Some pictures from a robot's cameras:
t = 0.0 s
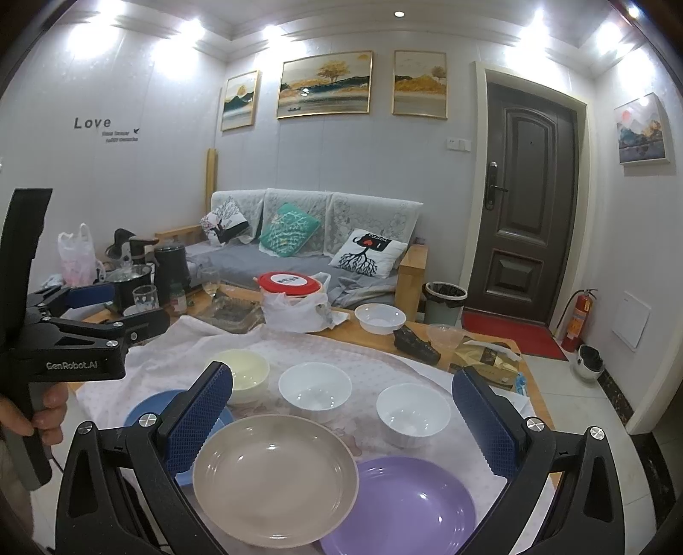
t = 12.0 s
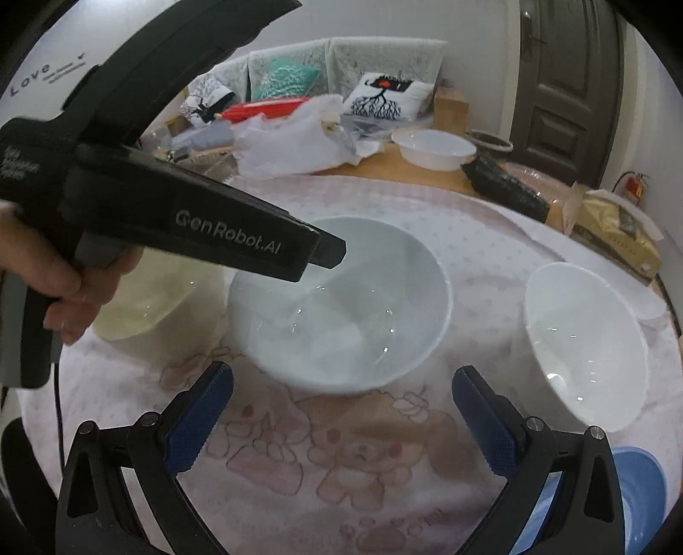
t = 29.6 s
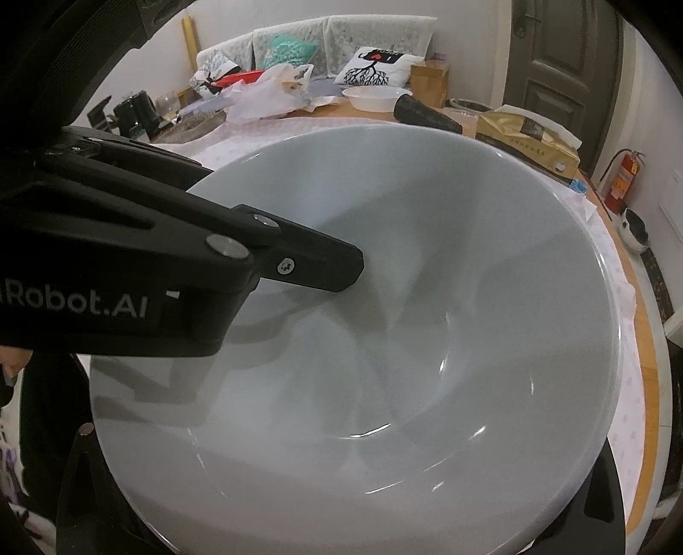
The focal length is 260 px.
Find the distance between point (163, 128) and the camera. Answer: 54.5 cm
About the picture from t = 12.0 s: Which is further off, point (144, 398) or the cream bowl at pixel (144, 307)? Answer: the cream bowl at pixel (144, 307)
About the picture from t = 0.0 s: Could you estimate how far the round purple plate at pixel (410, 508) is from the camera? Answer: 24.1 cm
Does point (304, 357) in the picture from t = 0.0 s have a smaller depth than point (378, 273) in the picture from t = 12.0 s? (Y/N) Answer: N
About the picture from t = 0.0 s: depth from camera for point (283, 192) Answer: 191.0 cm
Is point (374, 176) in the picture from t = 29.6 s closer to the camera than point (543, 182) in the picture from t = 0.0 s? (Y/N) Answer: Y
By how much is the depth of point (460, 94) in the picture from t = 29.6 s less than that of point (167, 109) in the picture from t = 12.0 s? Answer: 18.2 cm
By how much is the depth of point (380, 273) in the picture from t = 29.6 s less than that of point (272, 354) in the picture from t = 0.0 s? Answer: 45.6 cm
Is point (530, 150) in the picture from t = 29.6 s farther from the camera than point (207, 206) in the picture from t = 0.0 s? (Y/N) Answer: N
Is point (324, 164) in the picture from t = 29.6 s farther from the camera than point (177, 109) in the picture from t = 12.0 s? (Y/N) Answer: N
